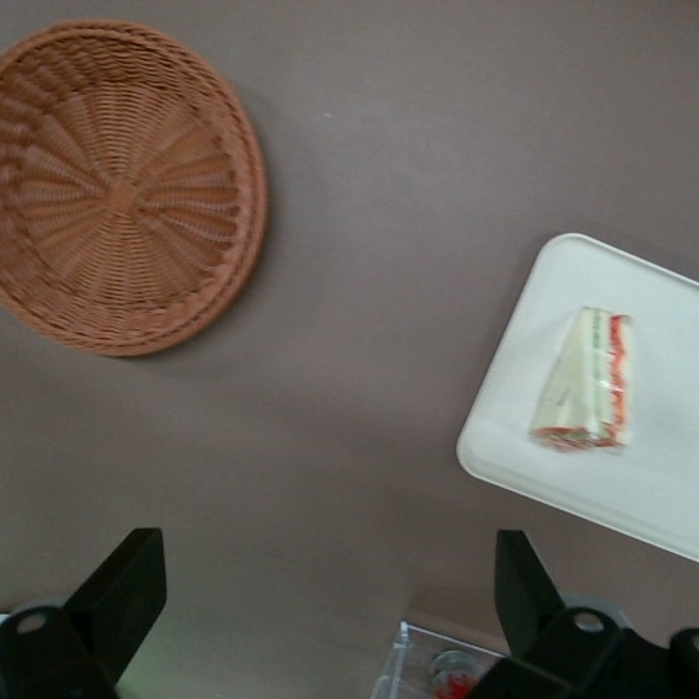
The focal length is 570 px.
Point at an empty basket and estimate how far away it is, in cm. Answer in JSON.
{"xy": [108, 181], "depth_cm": 54.2}
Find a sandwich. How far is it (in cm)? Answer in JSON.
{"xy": [587, 382], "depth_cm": 50.1}
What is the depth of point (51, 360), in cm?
58.6
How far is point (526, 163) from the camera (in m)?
0.54
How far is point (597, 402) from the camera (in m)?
0.49
